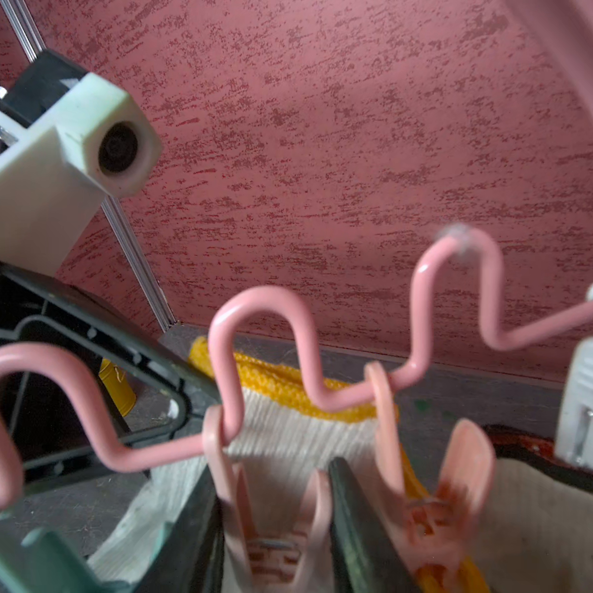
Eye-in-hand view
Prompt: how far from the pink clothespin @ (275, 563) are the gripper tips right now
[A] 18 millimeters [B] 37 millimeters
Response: A

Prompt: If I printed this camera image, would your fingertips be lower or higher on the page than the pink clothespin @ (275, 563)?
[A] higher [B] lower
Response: A

